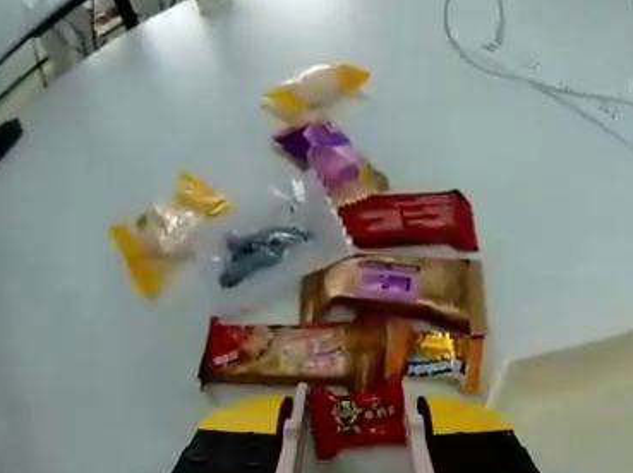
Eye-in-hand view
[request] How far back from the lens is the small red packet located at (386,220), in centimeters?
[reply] It's 18.2 centimeters away.
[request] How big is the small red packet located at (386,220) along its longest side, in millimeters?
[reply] It's about 68 millimeters long.
